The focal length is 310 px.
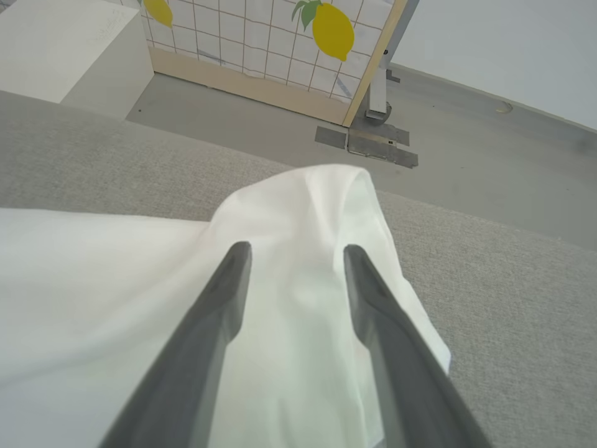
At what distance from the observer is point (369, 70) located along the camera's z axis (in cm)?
59.9

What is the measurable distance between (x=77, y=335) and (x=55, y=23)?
64.7cm

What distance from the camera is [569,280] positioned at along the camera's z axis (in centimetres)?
21.1

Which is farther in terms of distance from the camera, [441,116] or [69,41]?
[441,116]

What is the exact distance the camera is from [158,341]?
0.443 feet

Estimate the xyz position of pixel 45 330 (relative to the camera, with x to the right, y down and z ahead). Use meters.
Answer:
(-0.110, 0.046, 0.126)

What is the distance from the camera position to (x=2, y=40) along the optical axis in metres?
0.468

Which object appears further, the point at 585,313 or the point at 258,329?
the point at 585,313

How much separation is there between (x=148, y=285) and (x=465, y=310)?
6.73 inches

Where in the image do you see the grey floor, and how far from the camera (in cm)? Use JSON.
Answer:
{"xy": [510, 150], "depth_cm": 83.8}

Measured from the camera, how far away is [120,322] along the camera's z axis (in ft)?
0.440

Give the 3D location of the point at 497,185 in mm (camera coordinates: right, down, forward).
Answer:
(500, -97, 779)

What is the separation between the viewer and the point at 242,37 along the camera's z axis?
583mm

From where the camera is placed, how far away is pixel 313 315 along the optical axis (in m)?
0.141

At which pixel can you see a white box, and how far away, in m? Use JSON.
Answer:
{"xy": [49, 56], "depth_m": 0.469}

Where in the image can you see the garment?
(323, 200)

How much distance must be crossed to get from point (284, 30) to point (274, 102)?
17.0cm

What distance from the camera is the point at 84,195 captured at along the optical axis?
0.161m

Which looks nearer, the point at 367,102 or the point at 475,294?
the point at 475,294

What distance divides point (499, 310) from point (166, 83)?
76.2 cm
